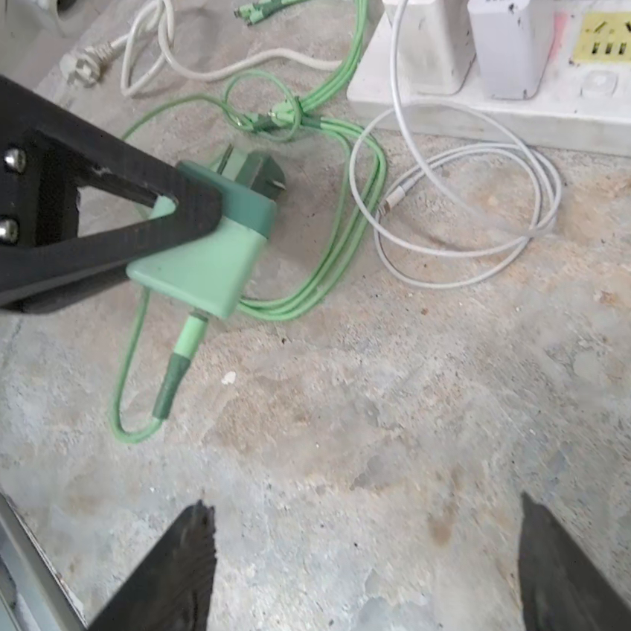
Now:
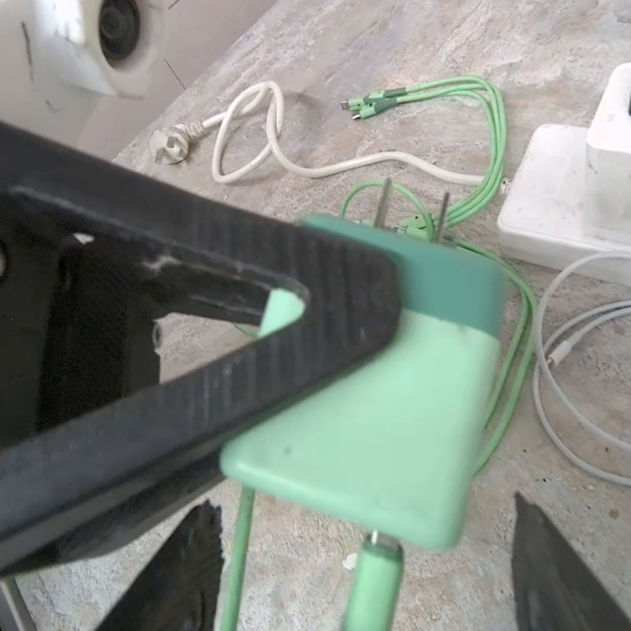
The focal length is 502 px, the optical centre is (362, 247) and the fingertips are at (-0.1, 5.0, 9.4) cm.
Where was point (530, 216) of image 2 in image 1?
[371, 84]
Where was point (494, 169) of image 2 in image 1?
[352, 51]
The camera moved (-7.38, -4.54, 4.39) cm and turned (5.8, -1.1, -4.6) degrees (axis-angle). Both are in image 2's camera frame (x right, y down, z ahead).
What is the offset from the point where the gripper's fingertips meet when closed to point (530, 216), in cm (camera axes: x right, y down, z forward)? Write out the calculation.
In image 1: (371, 84)
Lens distortion: small
With the camera's turn undone = (371, 84) rotated by (-5.8, 1.1, 4.6) degrees = (391, 140)
Parallax in x = 391 - 530 = -139 px
Pixels from centre = 391 - 362 = 29 px
Depth = (focal length × move right - pixels from centre × move ahead) / parallax = (502 × (-7.38) - 29 × 4.39) / (-139) = (-3704.76 - 127.31) / (-139) = -3832.07 / (-139) = 27.6 cm
Right of the camera ≈ 9.3 cm
Down from the camera ≈ -1.5 cm
From the fingertips = (right, down, depth) - fingertips = (9.3, -1.5, 27.6) - (-0.1, 5.0, 9.4) = (9.4, -6.5, 18.2) cm
If I closed now, would that point be between the fingertips? no
